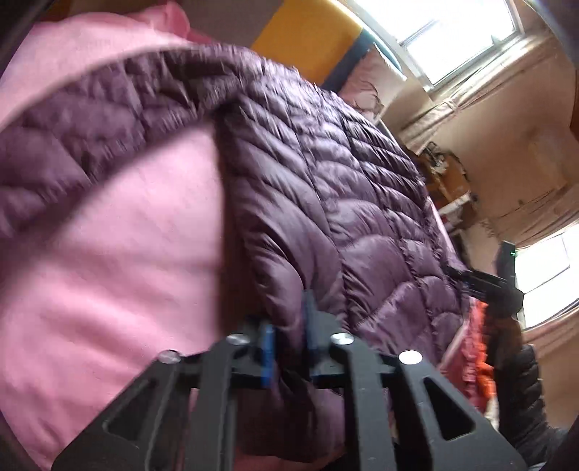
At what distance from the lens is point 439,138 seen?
1.810 meters

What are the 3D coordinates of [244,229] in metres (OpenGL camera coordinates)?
(-0.024, 0.008, -0.117)

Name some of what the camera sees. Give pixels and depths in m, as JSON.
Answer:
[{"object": "pink bedsheet", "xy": [119, 261], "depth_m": 0.090}]

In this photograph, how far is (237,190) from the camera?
0.131m

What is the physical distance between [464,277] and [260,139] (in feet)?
1.187

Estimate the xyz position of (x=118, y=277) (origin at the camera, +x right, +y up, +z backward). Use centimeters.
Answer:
(-8.6, -1.7, -8.8)

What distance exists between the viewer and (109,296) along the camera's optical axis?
8.1 cm

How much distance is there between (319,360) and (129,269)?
0.325ft

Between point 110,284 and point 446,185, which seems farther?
point 446,185

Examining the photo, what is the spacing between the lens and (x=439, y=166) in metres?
1.831

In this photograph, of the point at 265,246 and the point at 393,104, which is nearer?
the point at 265,246

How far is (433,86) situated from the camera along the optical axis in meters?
1.312

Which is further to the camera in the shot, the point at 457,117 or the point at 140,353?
the point at 457,117

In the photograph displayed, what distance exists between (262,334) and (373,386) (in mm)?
47

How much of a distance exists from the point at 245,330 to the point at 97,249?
86 mm

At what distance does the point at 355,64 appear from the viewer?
80.1cm

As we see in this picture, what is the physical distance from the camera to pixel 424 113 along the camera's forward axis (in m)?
1.459

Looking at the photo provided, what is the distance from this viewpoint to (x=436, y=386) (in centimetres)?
4.9
